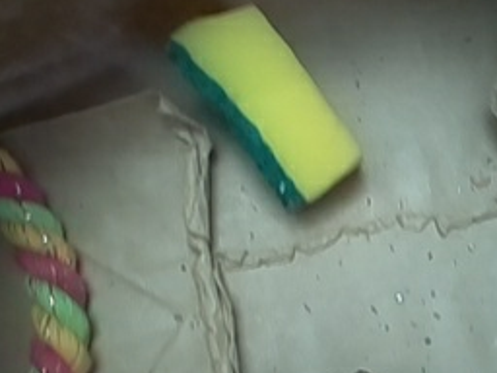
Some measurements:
- the sponge tip-to-tip length: 6.3 cm
- the sponge real width: 2.8 cm
